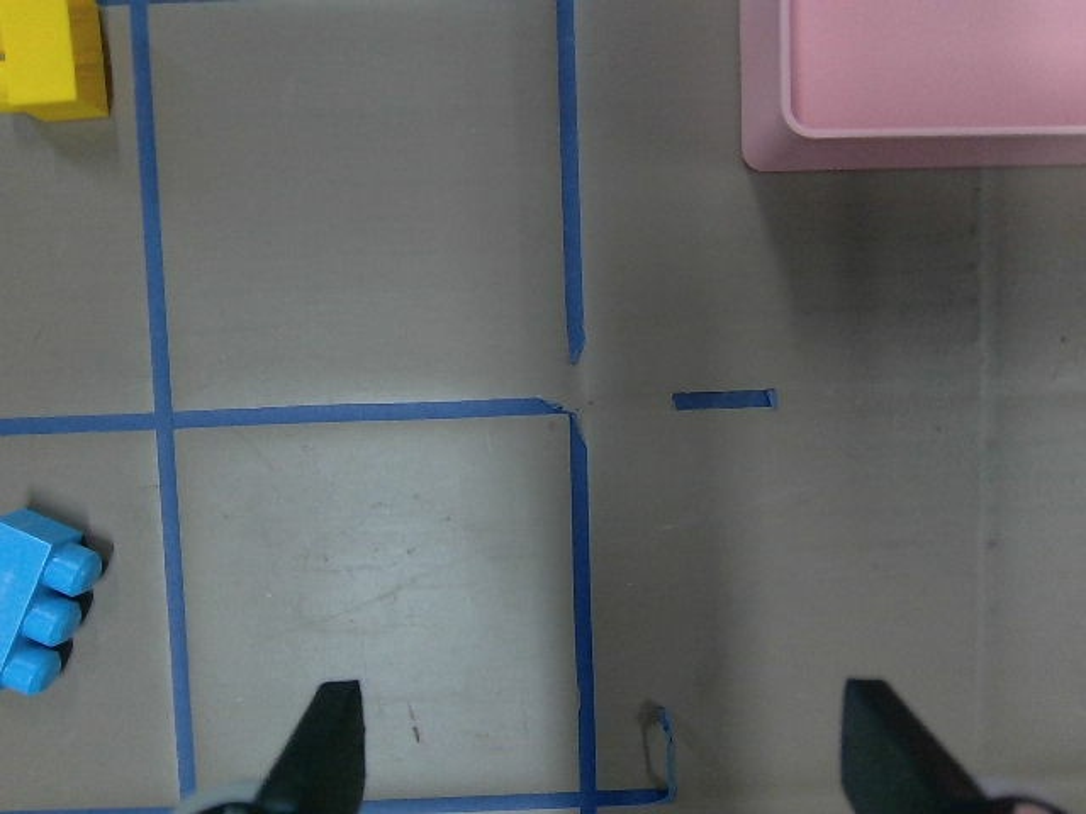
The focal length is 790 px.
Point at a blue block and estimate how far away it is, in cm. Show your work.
Location: (46, 563)
Edge pixels: (50, 521), (50, 684)
Span in pixels = 684 - 521 = 163 px
Physical span: about 9.4 cm
Distance from the camera = focal length * physical span / span in pixels = 790 * 9.4 / 163 = 45.6 cm
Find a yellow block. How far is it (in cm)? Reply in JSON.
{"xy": [51, 38], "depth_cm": 41.1}
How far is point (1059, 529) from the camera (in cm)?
46.6
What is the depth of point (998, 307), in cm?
45.7
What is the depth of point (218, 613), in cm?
46.4
